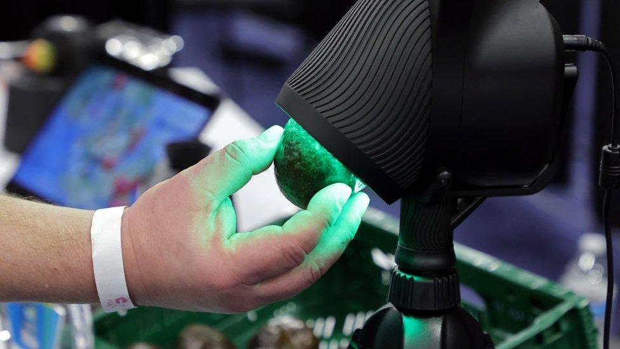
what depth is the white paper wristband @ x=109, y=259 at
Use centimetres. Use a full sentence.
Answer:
The white paper wristband @ x=109, y=259 lies at roughly 67.6 cm from the camera.
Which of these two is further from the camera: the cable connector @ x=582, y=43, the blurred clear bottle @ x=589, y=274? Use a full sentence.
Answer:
Between the blurred clear bottle @ x=589, y=274 and the cable connector @ x=582, y=43, the one that lies farther from the camera is the blurred clear bottle.
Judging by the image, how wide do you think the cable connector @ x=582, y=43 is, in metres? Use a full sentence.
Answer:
The cable connector @ x=582, y=43 is roughly 0.010 m across.
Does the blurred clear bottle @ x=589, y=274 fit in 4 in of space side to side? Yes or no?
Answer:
Yes
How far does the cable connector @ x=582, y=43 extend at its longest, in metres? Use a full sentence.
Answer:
A ruler laid along the cable connector @ x=582, y=43 would read about 0.024 m.
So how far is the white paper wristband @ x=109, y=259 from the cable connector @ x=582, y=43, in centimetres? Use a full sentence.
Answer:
The real-world distance between the white paper wristband @ x=109, y=259 and the cable connector @ x=582, y=43 is approximately 32.2 cm.
